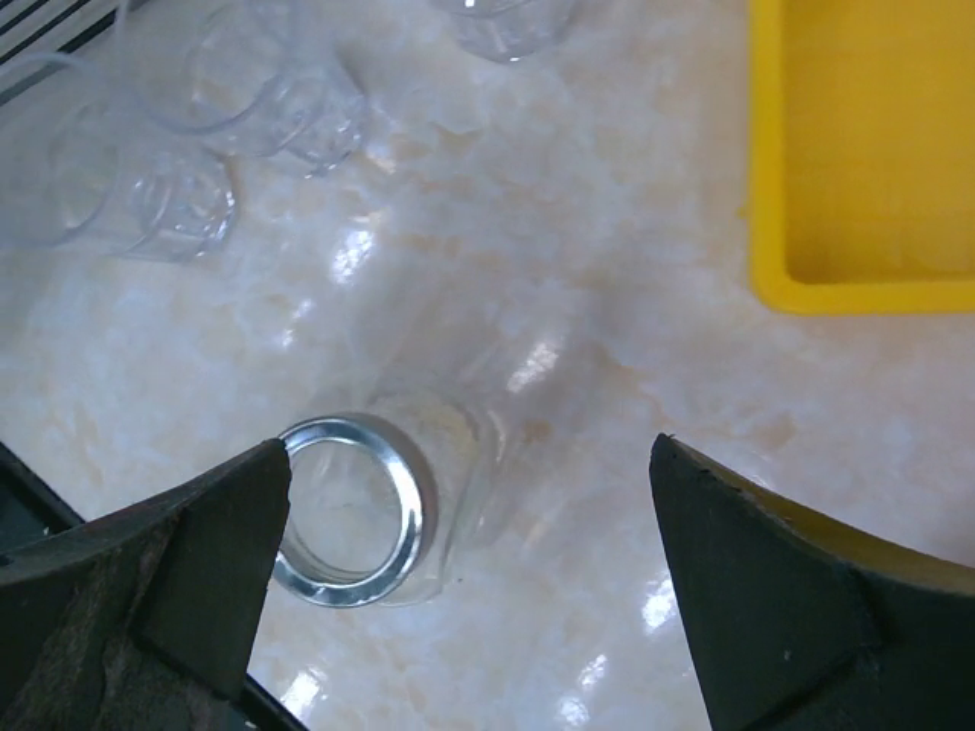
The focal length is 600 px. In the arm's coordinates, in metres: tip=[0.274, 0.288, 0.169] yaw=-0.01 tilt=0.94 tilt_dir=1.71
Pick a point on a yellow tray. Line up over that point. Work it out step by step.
Yellow tray: pixel (861, 206)
Going straight down, the gripper lands at: (535, 428)
Gap right in the picture ~ 0.150 m
Gap up in the picture ~ 0.104 m
Picture right, in the arm's axes = (cos(yaw), sin(yaw)) = (cos(-0.01), sin(-0.01)) = (1.000, -0.010)
Picture up, in the arm's axes = (-sin(yaw), cos(yaw)) = (0.010, 1.000)
Move = gap right * picture right + gap up * picture up = 0.150 * (1.000, -0.010) + 0.104 * (0.010, 1.000) = (0.151, 0.102) m
Goal = tip + move = (0.274, 0.288) + (0.151, 0.102) = (0.425, 0.390) m
Length of the move = sqrt(0.151**2 + 0.102**2) = 0.182 m
Lined up already (within 0.02 m)? 0.182 >= 0.02, so no
